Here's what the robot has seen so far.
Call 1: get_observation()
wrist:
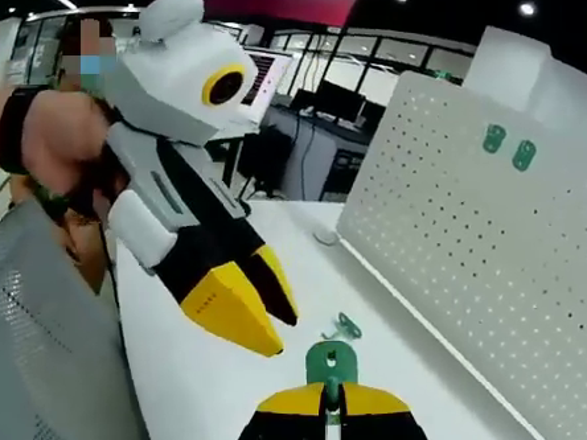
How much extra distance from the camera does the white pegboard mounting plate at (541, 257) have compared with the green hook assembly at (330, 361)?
13.7 cm

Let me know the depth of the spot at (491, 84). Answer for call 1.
192.2 cm

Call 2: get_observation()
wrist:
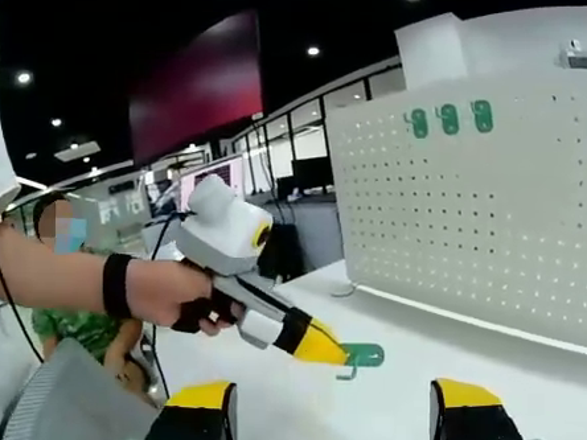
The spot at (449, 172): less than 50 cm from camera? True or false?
true

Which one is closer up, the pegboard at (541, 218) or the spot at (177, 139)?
the pegboard at (541, 218)

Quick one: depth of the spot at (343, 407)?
26.3 cm

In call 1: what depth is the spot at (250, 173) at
279.3 cm

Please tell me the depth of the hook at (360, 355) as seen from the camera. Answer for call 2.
21.6 cm

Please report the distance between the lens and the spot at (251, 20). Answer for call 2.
62.3 cm

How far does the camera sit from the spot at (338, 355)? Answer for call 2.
21.4 cm

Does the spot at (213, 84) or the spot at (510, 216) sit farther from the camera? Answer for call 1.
the spot at (510, 216)

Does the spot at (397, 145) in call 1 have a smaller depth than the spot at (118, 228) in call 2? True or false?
true

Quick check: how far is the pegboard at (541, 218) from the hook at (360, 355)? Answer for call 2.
27.9 cm

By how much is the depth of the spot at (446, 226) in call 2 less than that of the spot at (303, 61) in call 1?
478.9 cm

